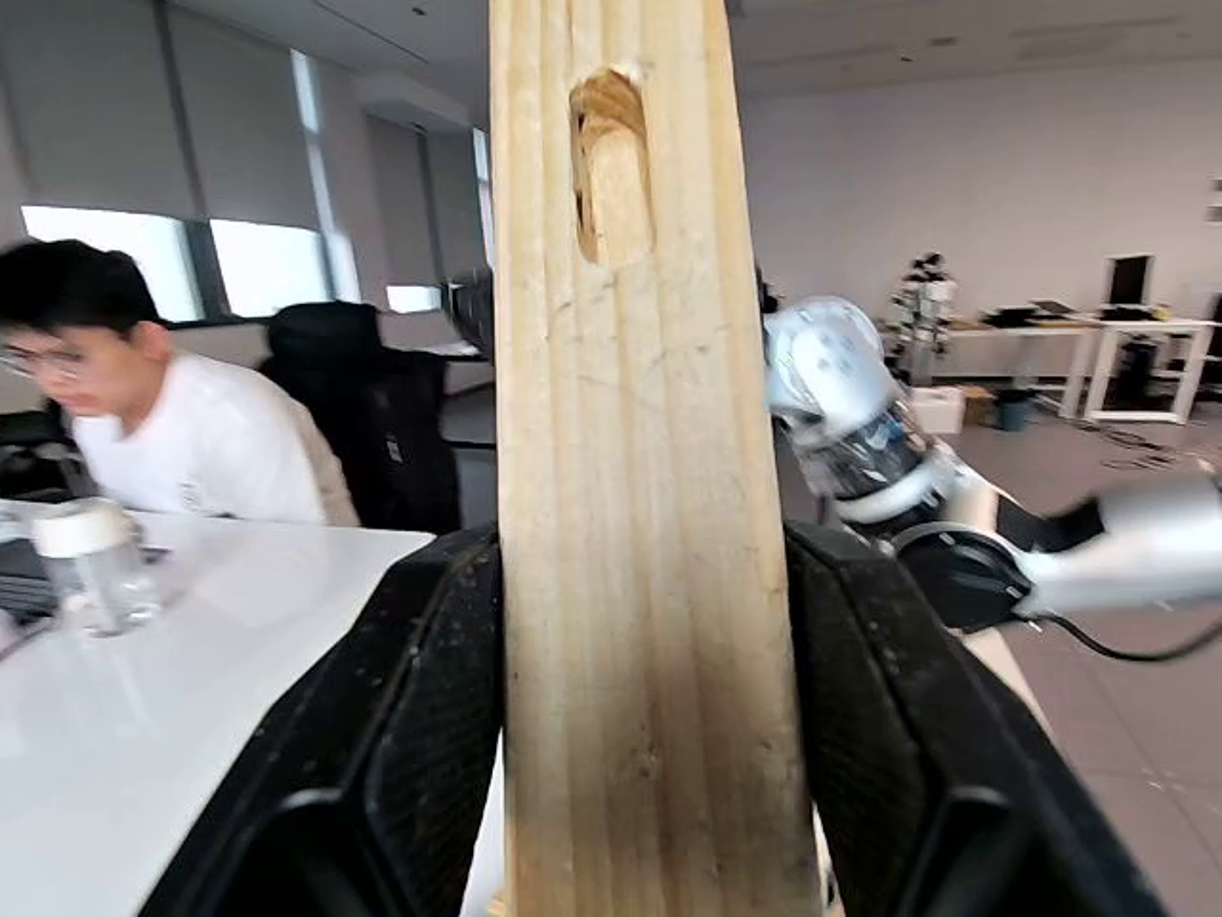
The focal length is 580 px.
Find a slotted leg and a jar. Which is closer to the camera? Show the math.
Slotted leg: at (640, 480), depth: about 7.8 cm
Jar: at (86, 562), depth: about 63.6 cm
Depths: 7.8 < 63.6
Answer: slotted leg
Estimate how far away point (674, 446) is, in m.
0.078
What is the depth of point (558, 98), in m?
0.087
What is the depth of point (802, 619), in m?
0.076
